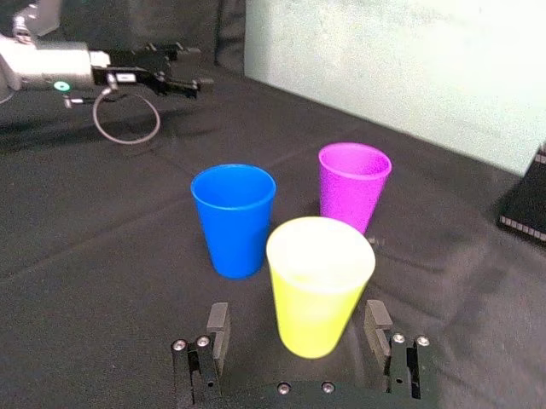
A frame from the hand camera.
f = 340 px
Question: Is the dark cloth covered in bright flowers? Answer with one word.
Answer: No

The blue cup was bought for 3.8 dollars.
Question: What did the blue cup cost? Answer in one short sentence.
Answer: The blue cup cost 3.8 dollars.

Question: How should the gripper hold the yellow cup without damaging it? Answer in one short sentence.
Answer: Grip it gently by its sides so the walls don't get squeezed out of shape.

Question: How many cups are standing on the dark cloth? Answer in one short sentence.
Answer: There are three cups on the cloth.

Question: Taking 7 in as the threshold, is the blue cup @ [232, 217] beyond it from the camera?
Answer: yes

